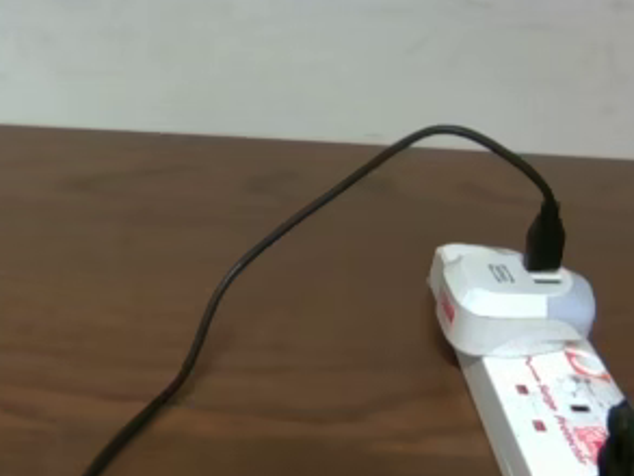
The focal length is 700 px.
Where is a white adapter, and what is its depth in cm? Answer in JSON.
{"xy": [516, 316], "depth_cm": 32.0}
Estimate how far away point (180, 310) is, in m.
0.395
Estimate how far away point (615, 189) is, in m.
0.551
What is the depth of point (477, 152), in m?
0.602
